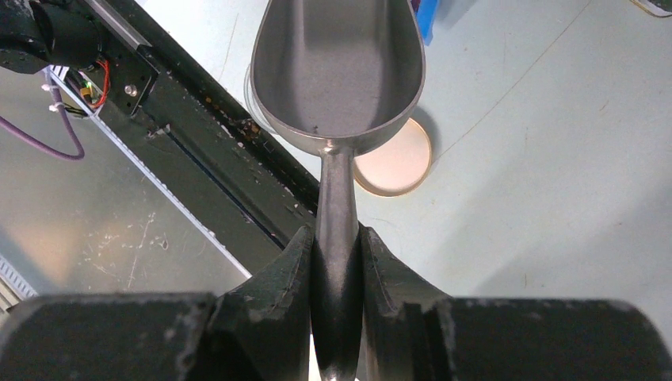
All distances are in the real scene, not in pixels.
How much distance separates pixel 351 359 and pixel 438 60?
28.8cm

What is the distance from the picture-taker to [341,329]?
0.108 meters

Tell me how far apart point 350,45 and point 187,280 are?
16.24 inches

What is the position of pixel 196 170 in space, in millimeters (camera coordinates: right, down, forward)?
(-175, -26, 417)

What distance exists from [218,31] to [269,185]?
7.06 inches

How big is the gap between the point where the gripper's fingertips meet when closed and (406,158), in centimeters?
20.8

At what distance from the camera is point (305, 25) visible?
0.529 feet

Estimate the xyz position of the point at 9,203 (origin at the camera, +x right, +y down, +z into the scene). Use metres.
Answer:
(-0.527, 0.020, 0.541)

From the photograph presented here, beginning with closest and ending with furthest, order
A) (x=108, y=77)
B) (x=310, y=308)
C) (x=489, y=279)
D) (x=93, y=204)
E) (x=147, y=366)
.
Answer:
1. (x=147, y=366)
2. (x=310, y=308)
3. (x=489, y=279)
4. (x=108, y=77)
5. (x=93, y=204)

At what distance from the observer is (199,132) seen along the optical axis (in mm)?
408

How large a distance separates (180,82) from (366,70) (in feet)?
1.071

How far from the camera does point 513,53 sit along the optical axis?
29.8 cm

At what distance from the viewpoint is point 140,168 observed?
0.445 m

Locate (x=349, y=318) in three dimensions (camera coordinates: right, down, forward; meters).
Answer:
(0.003, 0.041, 0.110)

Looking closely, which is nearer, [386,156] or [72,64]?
[386,156]

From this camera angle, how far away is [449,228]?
347 mm

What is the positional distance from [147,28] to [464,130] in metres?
0.387

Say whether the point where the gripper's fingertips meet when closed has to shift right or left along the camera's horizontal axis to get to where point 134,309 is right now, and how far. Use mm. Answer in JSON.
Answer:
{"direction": "left", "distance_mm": 20}

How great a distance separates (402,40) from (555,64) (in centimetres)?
20.9

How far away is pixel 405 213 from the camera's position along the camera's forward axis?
357mm

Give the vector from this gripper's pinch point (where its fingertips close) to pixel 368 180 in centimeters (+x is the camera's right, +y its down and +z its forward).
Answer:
(3.1, -2.9, 20.7)

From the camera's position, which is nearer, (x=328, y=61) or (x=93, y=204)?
(x=328, y=61)

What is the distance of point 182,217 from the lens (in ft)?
1.443

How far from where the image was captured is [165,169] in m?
0.430

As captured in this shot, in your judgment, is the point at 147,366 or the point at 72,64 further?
the point at 72,64

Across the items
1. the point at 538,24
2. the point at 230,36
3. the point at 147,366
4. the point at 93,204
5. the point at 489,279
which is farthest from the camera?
the point at 93,204

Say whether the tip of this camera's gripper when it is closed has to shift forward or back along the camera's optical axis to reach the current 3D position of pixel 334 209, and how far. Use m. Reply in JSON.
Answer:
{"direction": "back", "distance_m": 0.024}
